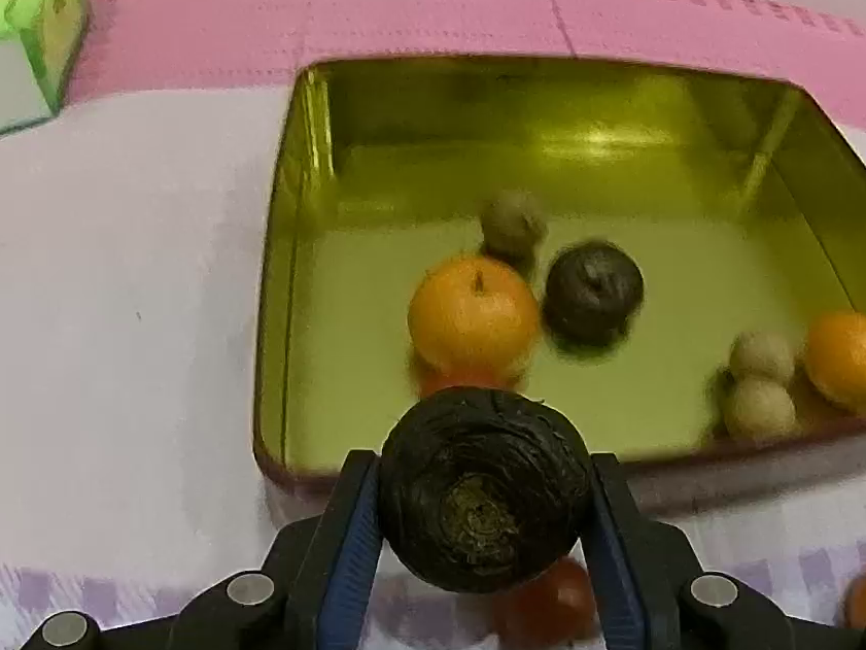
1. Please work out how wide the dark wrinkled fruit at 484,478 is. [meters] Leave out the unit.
0.04
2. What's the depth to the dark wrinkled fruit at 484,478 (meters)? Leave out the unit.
0.10
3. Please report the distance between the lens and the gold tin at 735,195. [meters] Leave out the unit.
0.28
